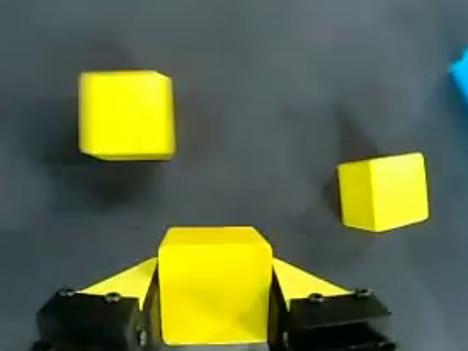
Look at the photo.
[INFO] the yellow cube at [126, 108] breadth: 3 centimeters
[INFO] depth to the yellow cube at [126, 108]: 13 centimeters
